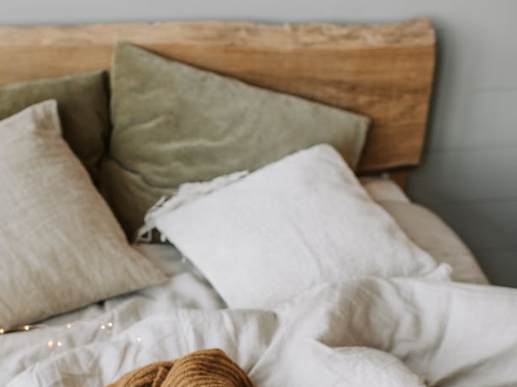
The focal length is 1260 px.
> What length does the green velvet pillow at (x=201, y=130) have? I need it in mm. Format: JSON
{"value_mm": 487}
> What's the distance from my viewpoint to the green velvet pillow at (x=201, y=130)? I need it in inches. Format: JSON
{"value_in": 93.4}
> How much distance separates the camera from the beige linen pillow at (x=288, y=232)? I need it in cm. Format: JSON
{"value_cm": 211.9}
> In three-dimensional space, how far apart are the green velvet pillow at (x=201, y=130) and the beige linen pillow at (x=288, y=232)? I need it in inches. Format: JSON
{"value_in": 14.4}
